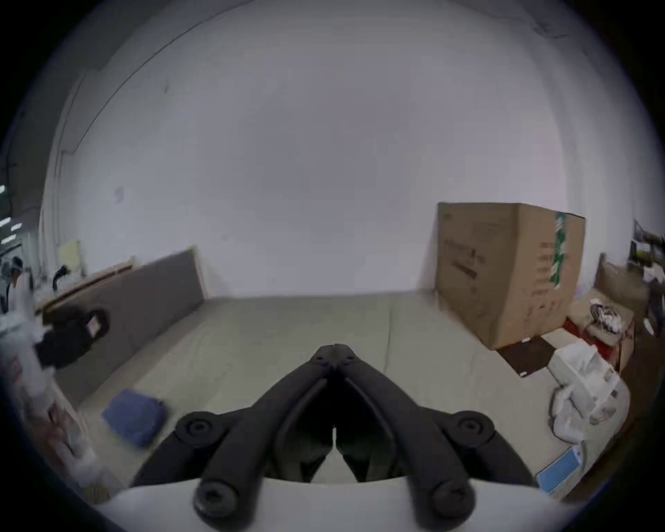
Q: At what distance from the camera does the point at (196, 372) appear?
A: ~522 millimeters
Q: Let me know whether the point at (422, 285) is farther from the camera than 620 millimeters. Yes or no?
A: Yes
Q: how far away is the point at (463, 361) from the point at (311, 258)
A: ~879 millimeters
